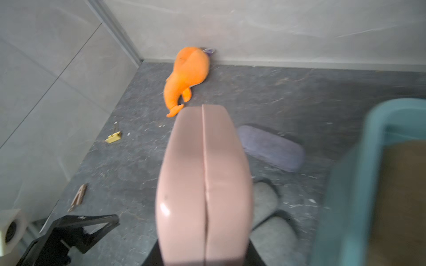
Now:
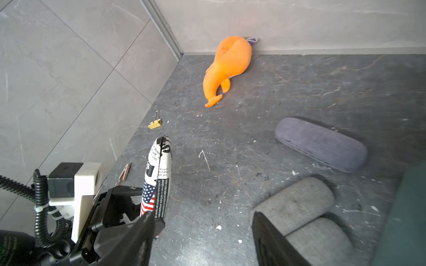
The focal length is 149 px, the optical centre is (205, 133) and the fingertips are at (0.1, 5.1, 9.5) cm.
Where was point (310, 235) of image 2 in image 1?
[265, 233]
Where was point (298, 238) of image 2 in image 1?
[255, 237]
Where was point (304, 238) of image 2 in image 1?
[260, 237]
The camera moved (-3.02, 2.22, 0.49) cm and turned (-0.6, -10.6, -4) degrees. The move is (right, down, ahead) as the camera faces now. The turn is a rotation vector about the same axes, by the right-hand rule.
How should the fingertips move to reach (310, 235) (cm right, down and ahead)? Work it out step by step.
In image 1: (265, 233)
Lens distortion: small
Corrected for the turn = (265, 233) rotated by (0.6, 10.6, 4) degrees = (291, 245)
Shift in x = 291 - 310 = -19 px
Pixels from centre = 291 - 205 = 86 px
Depth = (focal length * move right - pixels from centre * move ahead) / shift = (149 * (-3.02) - 86 * 0.49) / (-19) = (-449.98 - 42.14) / (-19) = -492.12 / (-19) = 25.9 cm
Right of the camera ~ 18.4 cm
Down from the camera ~ 16.5 cm
From the fingertips = (right, down, depth) - fingertips = (18.4, 16.5, 25.9) - (0.1, 5.1, 9.5) = (18.3, 11.4, 16.4) cm
Is that point where the fingertips would close? no
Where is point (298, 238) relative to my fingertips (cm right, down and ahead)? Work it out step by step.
In image 1: (255, 237)
Lens distortion: small
Corrected for the turn = (255, 237) rotated by (0.6, 10.6, 4) degrees = (279, 247)
Shift in x = 279 - 298 = -19 px
Pixels from centre = 279 - 205 = 74 px
Depth = (focal length * move right - pixels from centre * move ahead) / shift = (149 * (-3.02) - 74 * 0.49) / (-19) = (-449.98 - 36.26) / (-19) = -486.24 / (-19) = 25.6 cm
Right of the camera ~ 16.1 cm
Down from the camera ~ 16.9 cm
From the fingertips = (right, down, depth) - fingertips = (16.1, 16.9, 25.6) - (0.1, 5.1, 9.5) = (16.0, 11.8, 16.1) cm
Is that point where the fingertips would close? no
